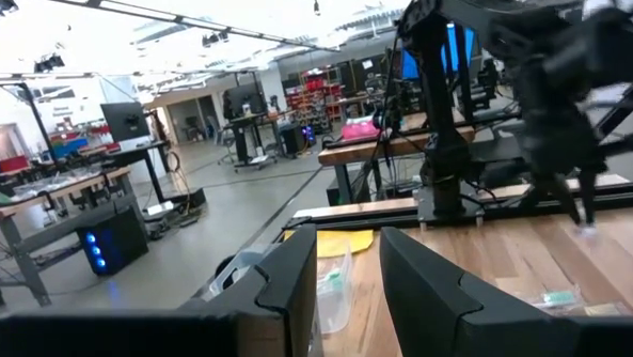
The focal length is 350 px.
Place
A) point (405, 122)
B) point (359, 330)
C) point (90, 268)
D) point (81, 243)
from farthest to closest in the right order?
point (90, 268)
point (81, 243)
point (405, 122)
point (359, 330)

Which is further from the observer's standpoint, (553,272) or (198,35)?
(198,35)

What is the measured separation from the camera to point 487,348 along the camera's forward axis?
5.1 cm

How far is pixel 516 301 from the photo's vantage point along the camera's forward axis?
0.06m

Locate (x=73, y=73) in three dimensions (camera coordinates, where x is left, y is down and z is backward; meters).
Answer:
(3.707, -1.601, -5.279)

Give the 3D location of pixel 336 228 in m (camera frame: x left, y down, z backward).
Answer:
(-0.048, 0.118, -0.821)

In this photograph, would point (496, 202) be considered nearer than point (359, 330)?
No

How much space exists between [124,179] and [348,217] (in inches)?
139.89

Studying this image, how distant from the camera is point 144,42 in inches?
228.01

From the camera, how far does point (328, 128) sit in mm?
6210

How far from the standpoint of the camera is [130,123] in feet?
13.23

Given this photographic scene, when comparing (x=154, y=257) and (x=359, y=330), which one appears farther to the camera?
(x=154, y=257)

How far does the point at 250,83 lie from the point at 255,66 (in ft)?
1.04

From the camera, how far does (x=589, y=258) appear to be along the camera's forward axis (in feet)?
1.69

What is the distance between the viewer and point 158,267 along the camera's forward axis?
3.31 m

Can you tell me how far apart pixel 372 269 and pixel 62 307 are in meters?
3.35

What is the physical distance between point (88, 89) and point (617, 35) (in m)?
6.41

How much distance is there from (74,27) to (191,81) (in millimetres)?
1794

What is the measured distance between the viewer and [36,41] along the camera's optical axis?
4.93m

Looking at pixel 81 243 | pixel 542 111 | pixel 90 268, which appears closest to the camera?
pixel 542 111

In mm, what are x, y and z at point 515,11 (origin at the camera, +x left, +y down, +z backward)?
(-255, -214, -441)

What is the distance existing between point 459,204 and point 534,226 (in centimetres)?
14.3

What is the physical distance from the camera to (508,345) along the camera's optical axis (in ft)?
0.15
